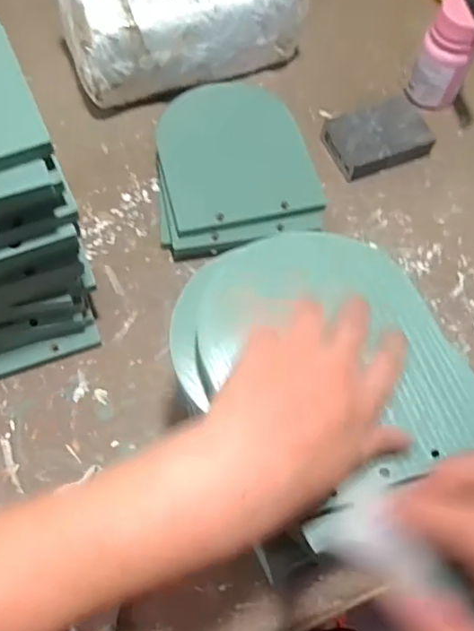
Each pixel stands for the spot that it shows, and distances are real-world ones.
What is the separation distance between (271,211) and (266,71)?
0.237 meters

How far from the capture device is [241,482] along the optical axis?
217mm

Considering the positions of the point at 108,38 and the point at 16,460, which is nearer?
the point at 16,460

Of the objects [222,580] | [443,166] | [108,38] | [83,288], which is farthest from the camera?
[443,166]

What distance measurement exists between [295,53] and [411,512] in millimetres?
611

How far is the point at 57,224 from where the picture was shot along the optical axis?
37.0cm

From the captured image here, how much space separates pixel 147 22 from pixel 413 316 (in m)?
0.405

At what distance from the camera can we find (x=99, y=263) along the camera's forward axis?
21.14 inches

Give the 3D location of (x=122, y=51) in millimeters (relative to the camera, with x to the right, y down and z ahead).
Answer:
(-116, -262, 554)

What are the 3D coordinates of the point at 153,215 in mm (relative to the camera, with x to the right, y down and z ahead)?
(-89, -103, 563)

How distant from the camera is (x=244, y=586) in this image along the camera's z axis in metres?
0.408

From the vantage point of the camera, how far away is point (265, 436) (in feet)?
0.753

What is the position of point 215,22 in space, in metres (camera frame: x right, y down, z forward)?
(-0.024, -0.298, 0.577)

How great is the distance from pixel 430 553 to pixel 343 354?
0.104 m

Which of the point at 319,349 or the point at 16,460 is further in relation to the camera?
the point at 16,460

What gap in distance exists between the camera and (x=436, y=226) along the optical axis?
1.915 feet

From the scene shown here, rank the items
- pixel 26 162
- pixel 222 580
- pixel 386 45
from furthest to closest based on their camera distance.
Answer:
pixel 386 45 → pixel 222 580 → pixel 26 162

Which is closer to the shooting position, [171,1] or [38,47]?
[171,1]

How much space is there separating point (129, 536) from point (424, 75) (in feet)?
2.008

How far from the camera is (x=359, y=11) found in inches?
28.75

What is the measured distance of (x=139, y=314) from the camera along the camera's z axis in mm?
515

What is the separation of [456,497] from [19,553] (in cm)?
17.0

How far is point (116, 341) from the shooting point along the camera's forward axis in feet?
1.634
